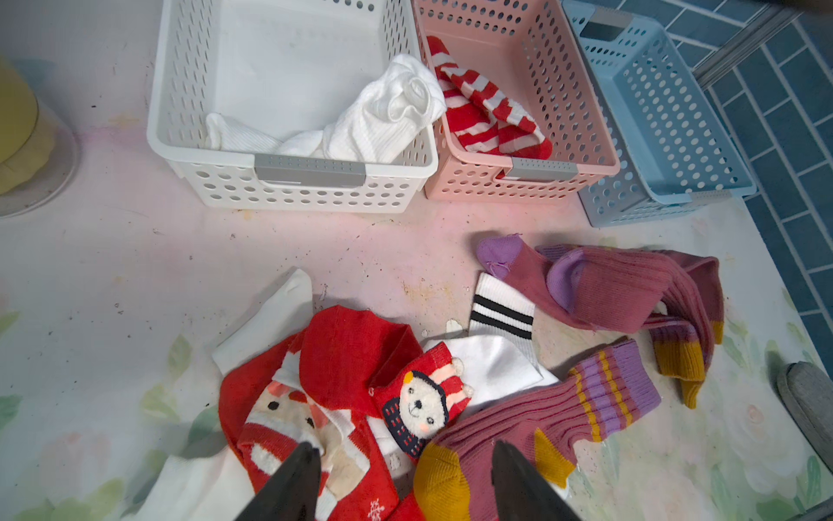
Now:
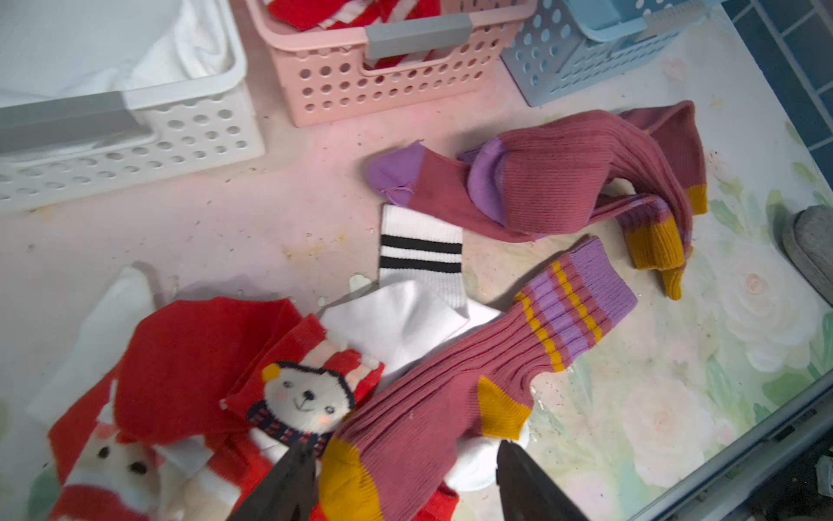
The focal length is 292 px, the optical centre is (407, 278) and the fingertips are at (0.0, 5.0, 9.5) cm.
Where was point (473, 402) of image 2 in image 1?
[530, 448]
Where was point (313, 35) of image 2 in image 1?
[479, 155]
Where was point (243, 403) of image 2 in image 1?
[386, 395]
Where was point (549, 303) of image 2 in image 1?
[594, 383]
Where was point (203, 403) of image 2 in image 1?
[357, 387]
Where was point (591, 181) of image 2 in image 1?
[649, 300]
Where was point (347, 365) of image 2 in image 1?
[453, 388]
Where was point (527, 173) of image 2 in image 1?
[601, 281]
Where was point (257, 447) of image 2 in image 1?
[373, 435]
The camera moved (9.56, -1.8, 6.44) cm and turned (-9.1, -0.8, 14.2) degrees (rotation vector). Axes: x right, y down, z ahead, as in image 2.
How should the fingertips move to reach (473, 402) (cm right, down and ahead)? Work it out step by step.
Same point in image 1: (530, 448)
Lens distortion: small
With the camera's turn undone = (530, 448) rotated by (9.1, 0.8, -14.2) degrees = (557, 359)
Shift in x = 557 - 473 = 84 px
Pixels from centre = 557 - 407 = 150 px
Depth = (focal length * move right - pixels from centre * move ahead) / shift = (292 * 9.56 - 150 * 6.44) / 84 = (2791.52 - 966) / 84 = 1825.52 / 84 = 21.7 cm
Right of the camera ~ 5.0 cm
Down from the camera ~ 8.6 cm
Offset = (right, down, depth) - fingertips = (5.0, 8.6, 21.7) - (0.0, 5.0, 9.5) = (5.0, 3.6, 12.2) cm
Between the fingers? no
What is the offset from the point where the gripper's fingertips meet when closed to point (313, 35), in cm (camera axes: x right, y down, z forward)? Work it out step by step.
Same point in image 1: (479, 155)
Lens distortion: small
With the camera's turn undone = (479, 155) rotated by (9.1, 0.8, -14.2) degrees = (449, 79)
Shift in x = 449 - 313 = 136 px
Pixels from centre = 449 - 407 = 42 px
Depth = (focal length * move right - pixels from centre * move ahead) / shift = (292 * 9.56 - 42 * 6.44) / 136 = (2791.52 - 270.48) / 136 = 2521.04 / 136 = 18.5 cm
Right of the camera ~ -5.9 cm
Down from the camera ~ -14.5 cm
Offset = (right, down, depth) - fingertips = (-5.9, -14.5, 18.5) - (0.0, 5.0, 9.5) = (-5.9, -19.5, 9.0) cm
Between the fingers? no
